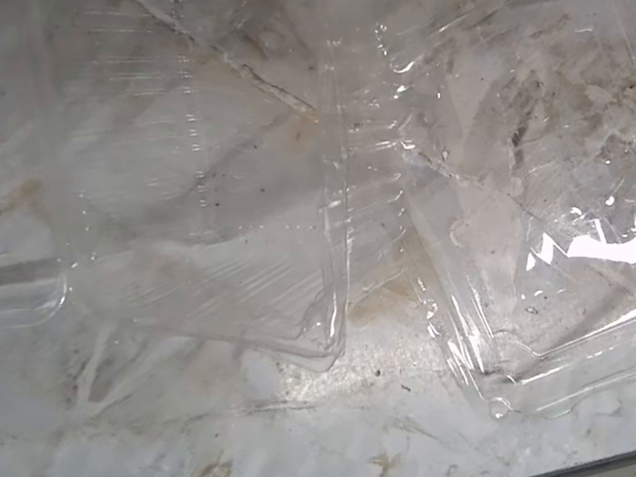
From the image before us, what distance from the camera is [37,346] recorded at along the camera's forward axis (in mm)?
298

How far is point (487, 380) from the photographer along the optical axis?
28.7 centimetres

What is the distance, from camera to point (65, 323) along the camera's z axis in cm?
29.5

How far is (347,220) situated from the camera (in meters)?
0.28

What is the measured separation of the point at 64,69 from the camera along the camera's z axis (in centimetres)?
27.4

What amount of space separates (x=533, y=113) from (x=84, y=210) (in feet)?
0.66

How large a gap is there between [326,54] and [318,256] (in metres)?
0.08

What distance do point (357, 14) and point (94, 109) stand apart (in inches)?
4.59

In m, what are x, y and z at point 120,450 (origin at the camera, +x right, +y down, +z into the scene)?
(-0.086, 0.089, 0.305)

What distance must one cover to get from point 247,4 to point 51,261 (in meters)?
0.13

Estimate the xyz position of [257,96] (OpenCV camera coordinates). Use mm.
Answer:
(-24, -57, 270)

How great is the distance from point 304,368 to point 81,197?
119 mm

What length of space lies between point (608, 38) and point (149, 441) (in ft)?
0.89

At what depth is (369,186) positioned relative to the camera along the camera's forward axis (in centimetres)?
27.4

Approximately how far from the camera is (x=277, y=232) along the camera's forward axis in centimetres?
28.0

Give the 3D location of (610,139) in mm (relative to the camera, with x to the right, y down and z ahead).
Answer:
(135, -42, 261)

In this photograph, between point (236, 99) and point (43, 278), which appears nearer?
point (236, 99)

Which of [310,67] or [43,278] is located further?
[43,278]

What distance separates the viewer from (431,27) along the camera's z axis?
0.26m

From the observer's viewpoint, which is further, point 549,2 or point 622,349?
point 622,349

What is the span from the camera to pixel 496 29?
0.26 m
